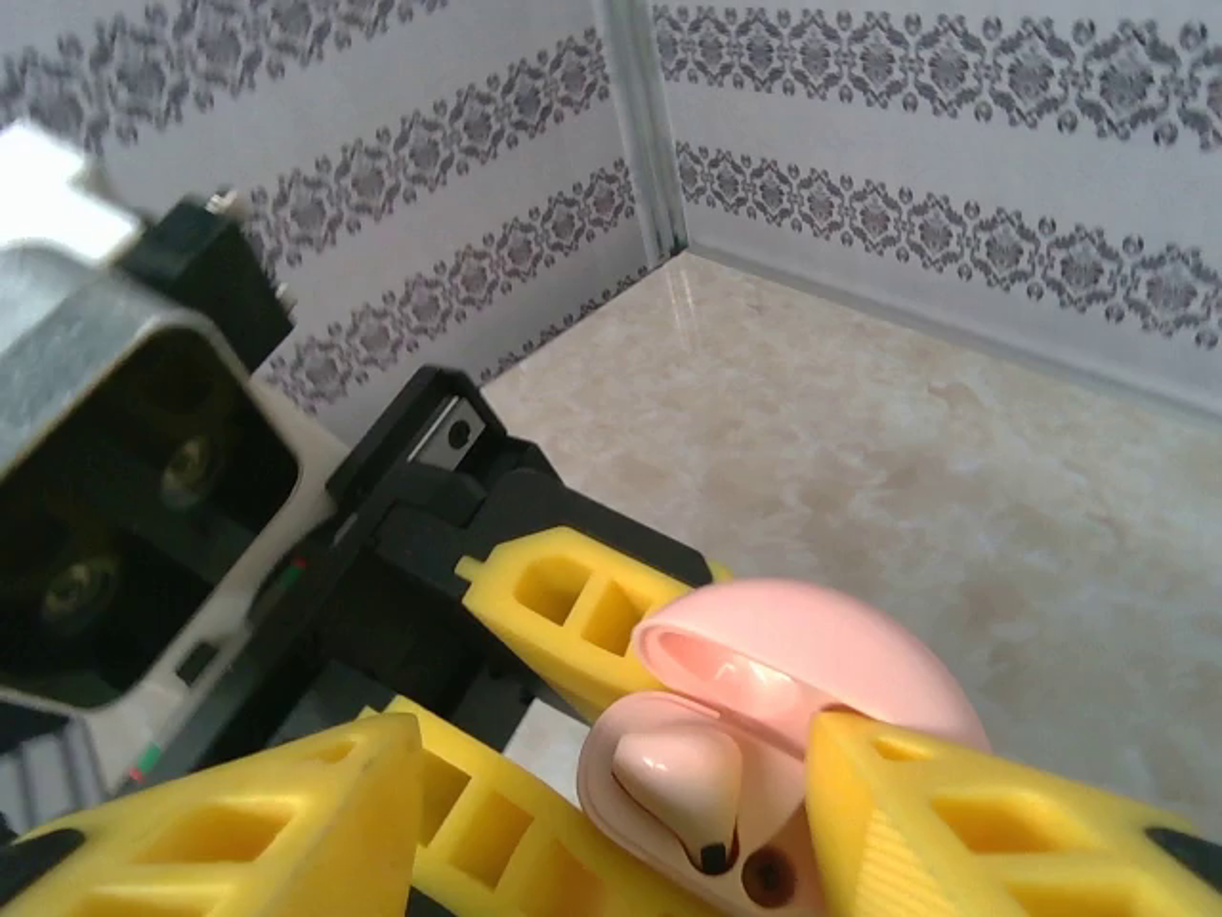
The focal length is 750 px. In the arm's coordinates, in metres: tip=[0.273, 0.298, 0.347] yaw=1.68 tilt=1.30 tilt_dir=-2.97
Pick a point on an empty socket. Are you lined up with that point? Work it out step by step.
Empty socket: at (770, 877)
Going straight down, the gripper lands at: (621, 759)
Gap right in the image ~ 0.016 m
Gap up in the image ~ -0.011 m
Image right, in the arm's axes = (cos(yaw), sin(yaw)) = (cos(1.68), sin(1.68)) = (-0.109, 0.994)
Image up, in the arm's axes = (-sin(yaw), cos(yaw)) = (-0.994, -0.109)
Move = gap right * image right + gap up * image up = 0.016 * (-0.109, 0.994) + (-0.011) * (-0.994, -0.109) = (0.009, 0.017) m
Goal = tip + move = (0.273, 0.298) + (0.009, 0.017) = (0.282, 0.315) m
Distance to move = sqrt(0.009**2 + 0.017**2) = 0.019 m
Lined up (within 0.02 m)? 0.019 < 0.02, so yes
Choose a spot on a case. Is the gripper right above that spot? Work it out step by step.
Case: at (802, 669)
Going straight down, the gripper lands at: (621, 759)
Gap right in the image ~ 0.024 m
Gap up in the image ~ 0.004 m
Image right, in the arm's axes = (cos(yaw), sin(yaw)) = (cos(1.68), sin(1.68)) = (-0.109, 0.994)
Image up, in the arm's axes = (-sin(yaw), cos(yaw)) = (-0.994, -0.109)
Move = gap right * image right + gap up * image up = 0.024 * (-0.109, 0.994) + 0.004 * (-0.994, -0.109) = (-0.007, 0.023) m
Goal = tip + move = (0.273, 0.298) + (-0.007, 0.023) = (0.266, 0.321) m
Distance to move = sqrt((-0.007)**2 + 0.023**2) = 0.024 m
Lined up (within 0.02 m)? 0.024 >= 0.02, so no
